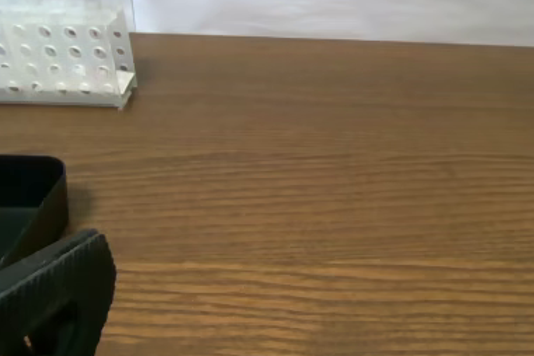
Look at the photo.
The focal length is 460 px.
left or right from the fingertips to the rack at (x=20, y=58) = left
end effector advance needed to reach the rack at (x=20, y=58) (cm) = 29.6
